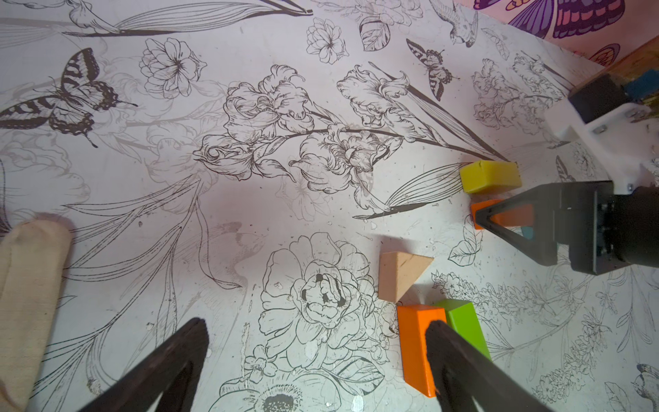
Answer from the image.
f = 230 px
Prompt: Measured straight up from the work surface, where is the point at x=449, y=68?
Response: 0.0 cm

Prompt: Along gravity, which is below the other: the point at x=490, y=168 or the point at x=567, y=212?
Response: the point at x=490, y=168

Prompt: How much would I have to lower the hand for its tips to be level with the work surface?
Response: 10.8 cm

